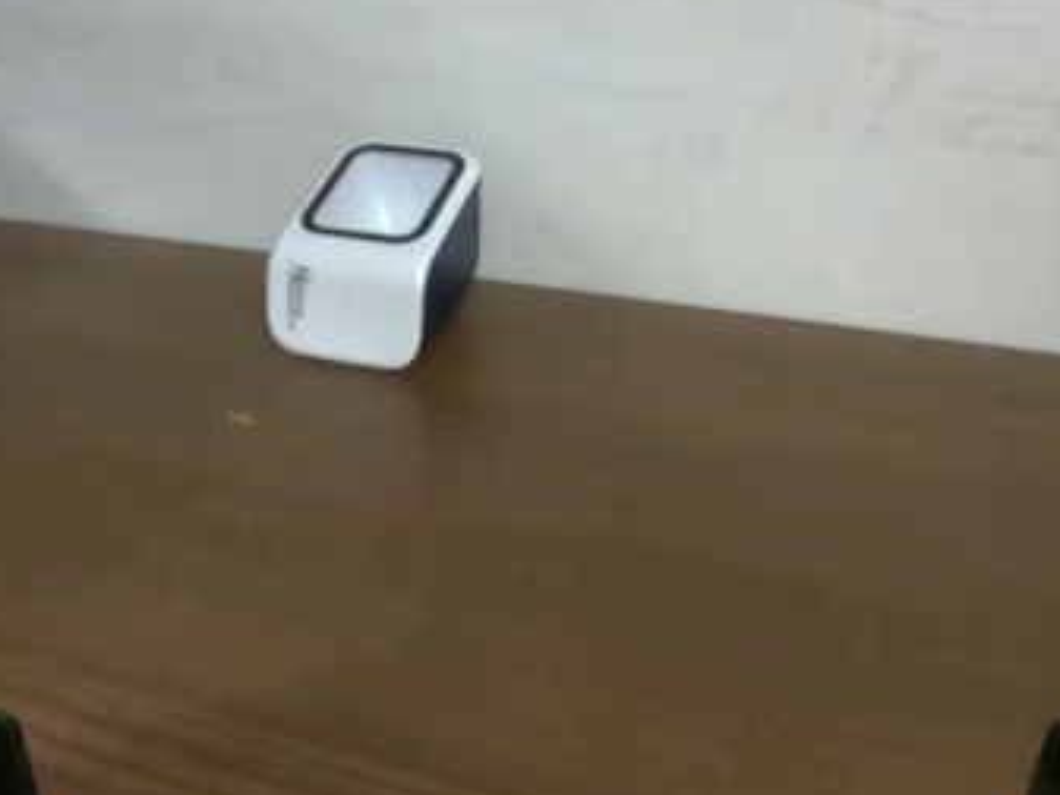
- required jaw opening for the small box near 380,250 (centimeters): 11.4
